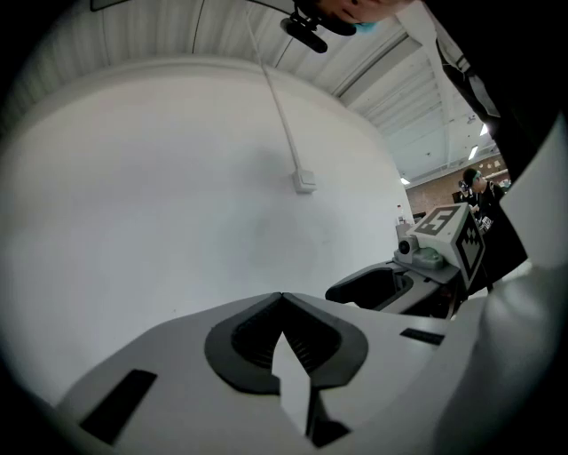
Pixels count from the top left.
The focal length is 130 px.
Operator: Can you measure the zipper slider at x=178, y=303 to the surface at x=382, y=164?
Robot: I can't see the zipper slider here.
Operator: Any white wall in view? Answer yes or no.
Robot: yes
